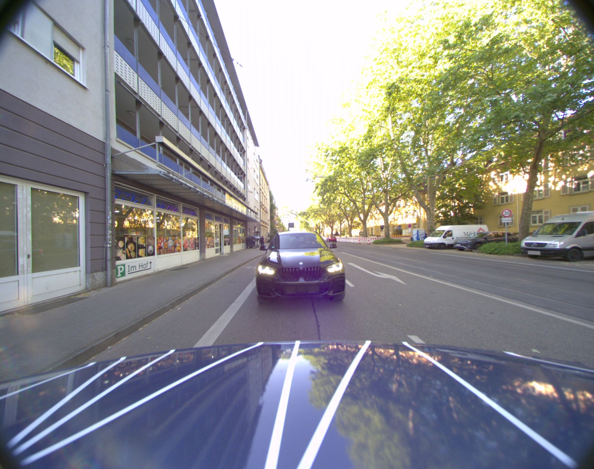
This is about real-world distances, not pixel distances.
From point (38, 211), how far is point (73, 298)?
208 cm

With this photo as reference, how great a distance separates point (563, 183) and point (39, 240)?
1450 inches

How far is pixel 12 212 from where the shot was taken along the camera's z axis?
3.86 metres

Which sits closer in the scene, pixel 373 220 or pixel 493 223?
pixel 493 223

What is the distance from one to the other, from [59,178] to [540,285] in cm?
1277

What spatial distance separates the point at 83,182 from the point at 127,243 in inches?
85.2

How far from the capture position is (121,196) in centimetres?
743

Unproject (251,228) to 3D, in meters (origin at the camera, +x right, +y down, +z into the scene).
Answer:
(-6.23, -1.11, 28.01)

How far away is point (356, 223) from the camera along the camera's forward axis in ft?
250

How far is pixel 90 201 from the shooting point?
5.24 meters

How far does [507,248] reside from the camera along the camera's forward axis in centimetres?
1420

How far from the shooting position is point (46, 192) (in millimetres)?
4289

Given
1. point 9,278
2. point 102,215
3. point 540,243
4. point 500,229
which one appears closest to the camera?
point 9,278

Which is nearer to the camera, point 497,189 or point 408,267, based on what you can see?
point 408,267

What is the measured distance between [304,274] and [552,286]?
24.9 feet

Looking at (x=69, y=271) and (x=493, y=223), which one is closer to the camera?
(x=69, y=271)

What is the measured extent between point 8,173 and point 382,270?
11.0m

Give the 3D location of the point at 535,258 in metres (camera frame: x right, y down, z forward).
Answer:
(14.18, 1.28, 12.44)

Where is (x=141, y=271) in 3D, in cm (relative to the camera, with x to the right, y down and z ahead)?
(-538, 118, 716)

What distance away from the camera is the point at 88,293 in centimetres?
516

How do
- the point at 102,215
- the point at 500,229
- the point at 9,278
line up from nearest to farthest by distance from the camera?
the point at 9,278
the point at 102,215
the point at 500,229

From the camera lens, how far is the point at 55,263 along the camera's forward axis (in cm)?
458

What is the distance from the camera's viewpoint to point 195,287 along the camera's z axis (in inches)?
260
